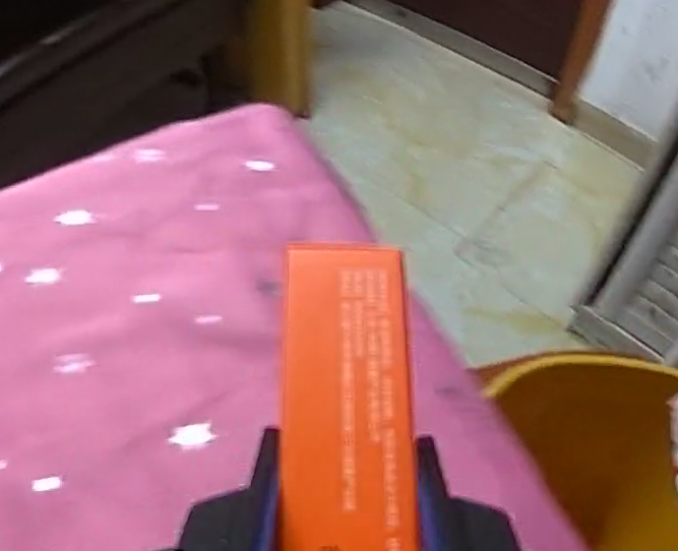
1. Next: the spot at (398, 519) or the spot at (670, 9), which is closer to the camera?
The spot at (398, 519)
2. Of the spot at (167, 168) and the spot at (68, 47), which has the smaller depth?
The spot at (167, 168)
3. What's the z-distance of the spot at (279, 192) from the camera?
277 millimeters
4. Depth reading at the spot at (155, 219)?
265 millimeters
